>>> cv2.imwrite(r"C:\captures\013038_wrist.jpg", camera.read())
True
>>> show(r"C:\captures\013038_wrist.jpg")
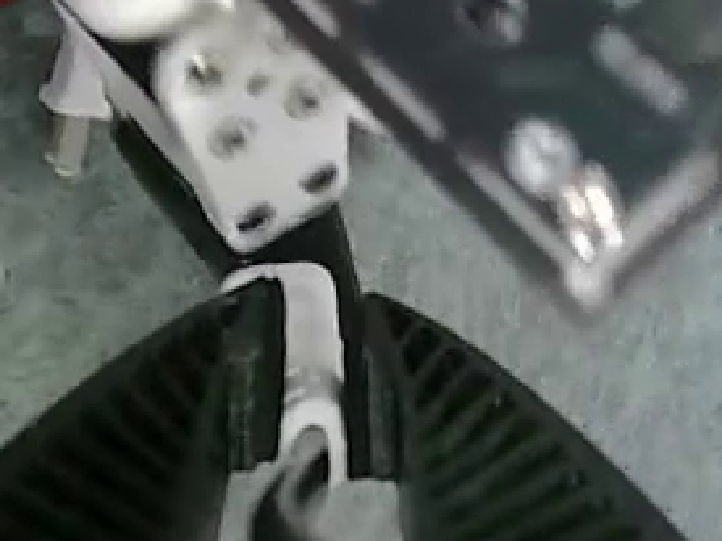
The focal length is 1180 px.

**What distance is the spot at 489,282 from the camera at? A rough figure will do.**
38 centimeters.

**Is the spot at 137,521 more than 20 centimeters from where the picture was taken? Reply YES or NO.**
NO.

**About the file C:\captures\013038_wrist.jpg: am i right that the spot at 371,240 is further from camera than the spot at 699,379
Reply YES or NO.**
NO.

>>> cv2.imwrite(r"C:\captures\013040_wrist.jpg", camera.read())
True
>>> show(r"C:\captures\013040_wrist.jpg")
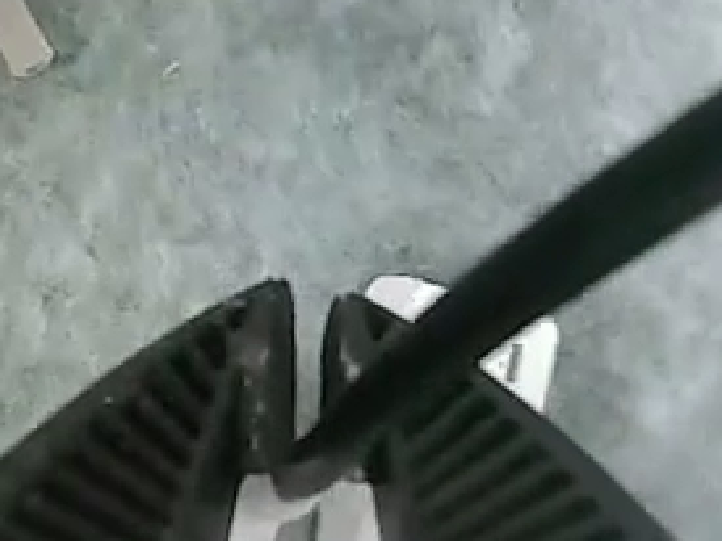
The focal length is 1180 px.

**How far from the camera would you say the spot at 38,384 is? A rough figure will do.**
19 centimeters.

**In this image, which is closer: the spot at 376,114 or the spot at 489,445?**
The spot at 489,445.

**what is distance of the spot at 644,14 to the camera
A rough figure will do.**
22 centimeters.

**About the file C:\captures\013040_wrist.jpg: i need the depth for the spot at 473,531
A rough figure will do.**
10 centimeters.

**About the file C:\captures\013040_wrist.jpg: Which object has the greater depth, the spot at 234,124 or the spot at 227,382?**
The spot at 234,124.

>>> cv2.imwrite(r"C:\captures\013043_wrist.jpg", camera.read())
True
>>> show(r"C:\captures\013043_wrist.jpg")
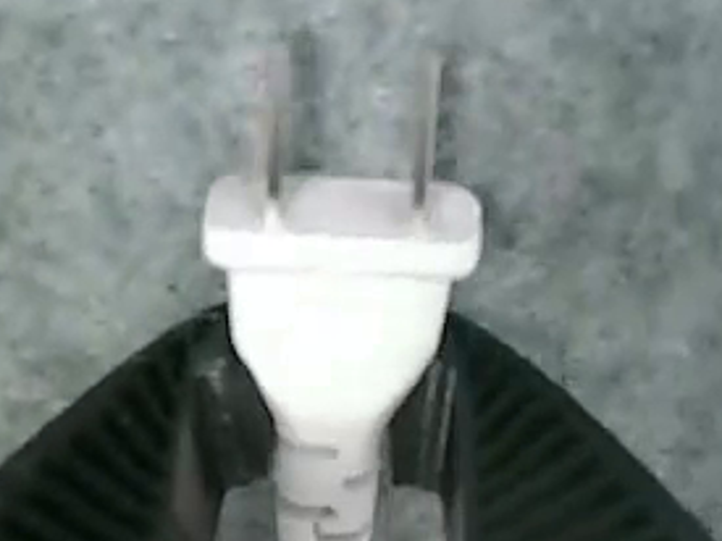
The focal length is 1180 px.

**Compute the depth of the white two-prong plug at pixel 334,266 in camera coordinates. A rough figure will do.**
11 centimeters.

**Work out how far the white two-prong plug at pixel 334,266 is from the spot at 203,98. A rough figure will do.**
2 centimeters.

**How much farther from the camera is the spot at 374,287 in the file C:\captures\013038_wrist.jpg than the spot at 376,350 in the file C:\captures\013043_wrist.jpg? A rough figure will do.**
25 centimeters.

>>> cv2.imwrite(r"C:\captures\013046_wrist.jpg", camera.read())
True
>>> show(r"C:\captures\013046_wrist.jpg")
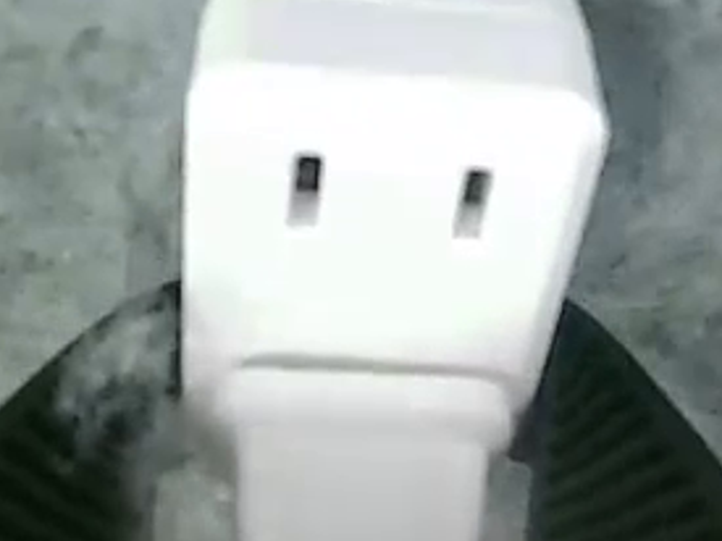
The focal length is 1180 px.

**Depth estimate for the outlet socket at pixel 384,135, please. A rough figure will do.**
9 centimeters.

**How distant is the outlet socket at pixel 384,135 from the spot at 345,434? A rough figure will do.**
3 centimeters.

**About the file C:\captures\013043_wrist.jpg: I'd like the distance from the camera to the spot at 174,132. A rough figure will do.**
11 centimeters.

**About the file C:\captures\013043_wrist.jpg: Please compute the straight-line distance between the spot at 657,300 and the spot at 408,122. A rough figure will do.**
3 centimeters.

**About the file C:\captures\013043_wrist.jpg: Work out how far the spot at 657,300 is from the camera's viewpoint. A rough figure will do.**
12 centimeters.

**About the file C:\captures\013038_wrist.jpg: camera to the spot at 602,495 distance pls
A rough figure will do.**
10 centimeters.

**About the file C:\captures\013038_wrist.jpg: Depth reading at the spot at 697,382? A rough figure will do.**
44 centimeters.

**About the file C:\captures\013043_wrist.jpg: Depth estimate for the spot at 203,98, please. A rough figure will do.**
11 centimeters.

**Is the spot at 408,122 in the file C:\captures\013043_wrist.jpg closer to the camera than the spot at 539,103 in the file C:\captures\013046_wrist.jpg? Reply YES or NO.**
NO.

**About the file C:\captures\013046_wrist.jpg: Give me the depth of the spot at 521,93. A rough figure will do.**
8 centimeters.

